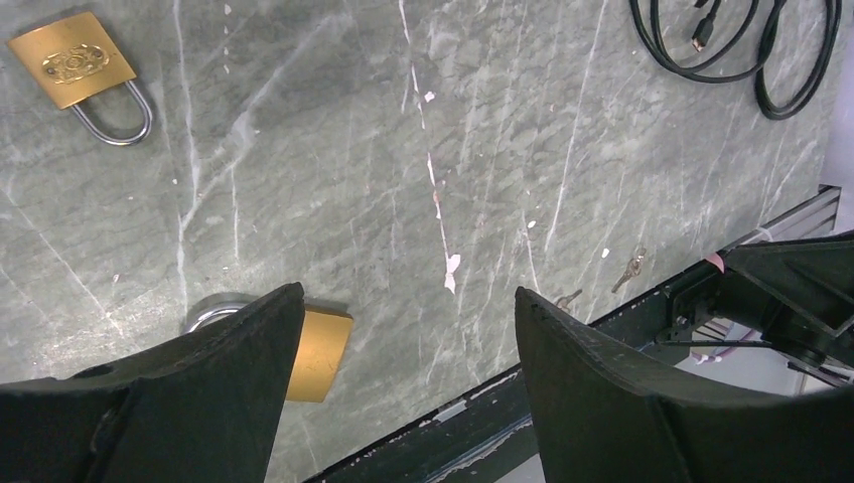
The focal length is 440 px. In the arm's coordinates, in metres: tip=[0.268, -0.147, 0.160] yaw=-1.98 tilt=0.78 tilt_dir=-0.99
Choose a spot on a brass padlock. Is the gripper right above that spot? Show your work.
Brass padlock: at (69, 54)
Where the gripper would land: (303, 217)
Error right in the image ~ -0.103 m
Error up in the image ~ 0.086 m
Image right, in the arm's axes = (cos(yaw), sin(yaw)) = (cos(-1.98), sin(-1.98)) = (-0.398, -0.917)
Image up, in the arm's axes = (-sin(yaw), cos(yaw)) = (0.917, -0.398)
Move = error right * image right + error up * image up = -0.103 * (-0.398, -0.917) + 0.086 * (0.917, -0.398) = (0.120, 0.060) m
New position = tip + move = (0.268, -0.147) + (0.120, 0.060) = (0.388, -0.087) m
Distance to move = sqrt(0.120**2 + 0.060**2) = 0.134 m
Lined up (within 0.02 m)? 0.134 >= 0.02, so no
